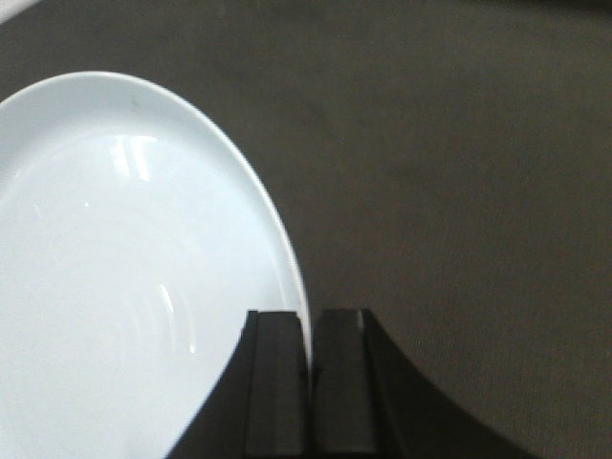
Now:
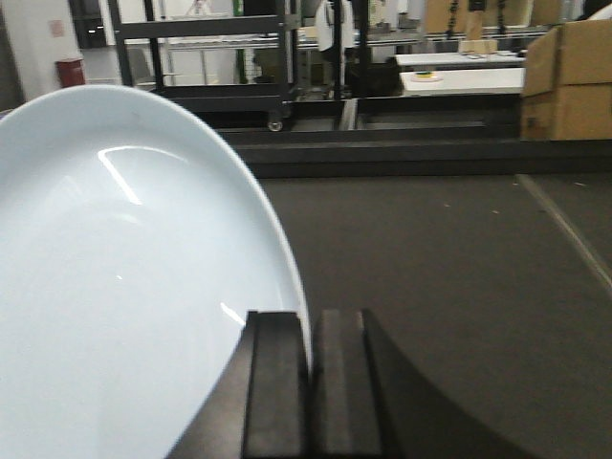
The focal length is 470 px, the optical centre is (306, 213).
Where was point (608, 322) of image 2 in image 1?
out of view
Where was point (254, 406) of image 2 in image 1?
on the gripper
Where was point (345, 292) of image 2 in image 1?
[339, 115]
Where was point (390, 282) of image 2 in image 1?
[395, 105]
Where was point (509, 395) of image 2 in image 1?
[528, 246]
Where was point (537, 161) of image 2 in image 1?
out of view
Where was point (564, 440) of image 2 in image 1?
[589, 302]
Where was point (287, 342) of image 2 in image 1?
on the gripper
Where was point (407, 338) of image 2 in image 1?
[412, 176]
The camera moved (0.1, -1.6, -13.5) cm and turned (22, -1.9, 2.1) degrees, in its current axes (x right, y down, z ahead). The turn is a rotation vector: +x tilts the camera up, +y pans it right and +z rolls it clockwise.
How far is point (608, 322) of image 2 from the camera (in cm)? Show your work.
Match in image 1: out of view, so can't triangulate
Depth by eye ≈ 63.3 cm
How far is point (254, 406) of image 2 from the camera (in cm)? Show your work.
Match in image 1: it moves with the camera, so can't triangulate
Depth by eye ≈ 8.0 cm
